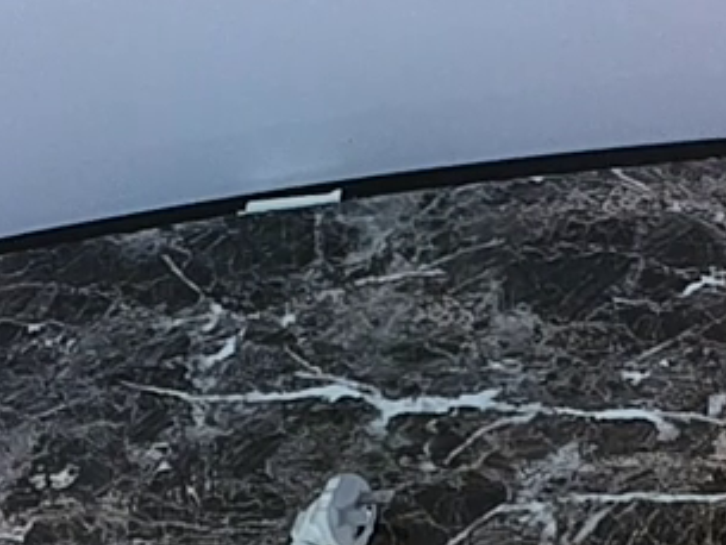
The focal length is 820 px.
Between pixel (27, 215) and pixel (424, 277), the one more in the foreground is pixel (424, 277).
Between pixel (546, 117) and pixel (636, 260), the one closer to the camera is pixel (636, 260).
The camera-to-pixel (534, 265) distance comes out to 424 mm.
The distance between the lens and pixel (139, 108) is 465 mm.
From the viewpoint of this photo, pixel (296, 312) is 432 mm away.
